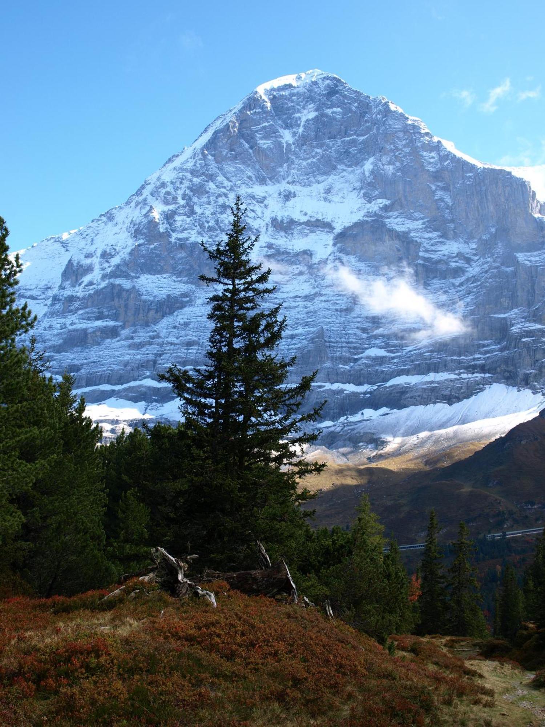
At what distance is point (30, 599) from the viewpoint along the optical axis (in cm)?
1988

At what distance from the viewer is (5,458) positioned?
1967 cm

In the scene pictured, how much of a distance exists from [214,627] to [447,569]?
5381cm

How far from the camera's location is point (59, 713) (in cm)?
1127

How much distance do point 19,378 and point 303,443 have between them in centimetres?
1154

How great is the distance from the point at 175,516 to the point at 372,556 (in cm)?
2329

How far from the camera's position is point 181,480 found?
23.5m

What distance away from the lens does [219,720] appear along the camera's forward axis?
38.8ft

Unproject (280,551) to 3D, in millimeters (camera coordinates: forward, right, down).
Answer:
(24312, 313, 7527)

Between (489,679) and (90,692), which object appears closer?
(90,692)

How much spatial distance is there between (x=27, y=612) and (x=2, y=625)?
1942 millimetres

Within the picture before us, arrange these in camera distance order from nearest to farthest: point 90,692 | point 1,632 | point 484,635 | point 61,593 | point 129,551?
point 90,692 < point 1,632 < point 61,593 < point 129,551 < point 484,635

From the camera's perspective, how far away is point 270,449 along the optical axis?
23875mm

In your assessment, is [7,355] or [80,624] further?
[7,355]

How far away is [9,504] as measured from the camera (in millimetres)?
21828

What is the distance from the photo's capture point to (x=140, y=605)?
1625 centimetres

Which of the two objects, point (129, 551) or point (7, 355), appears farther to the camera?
point (129, 551)

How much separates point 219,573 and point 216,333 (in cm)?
976

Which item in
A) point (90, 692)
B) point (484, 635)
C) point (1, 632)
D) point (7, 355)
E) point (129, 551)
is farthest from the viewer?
point (484, 635)

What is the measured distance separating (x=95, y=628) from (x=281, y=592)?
6880 mm

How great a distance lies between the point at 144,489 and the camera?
101 ft

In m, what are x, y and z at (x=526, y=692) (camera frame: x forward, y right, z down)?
(20.88, 8.74, 11.33)

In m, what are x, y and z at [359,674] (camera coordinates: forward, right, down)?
(15.52, 2.22, 7.97)
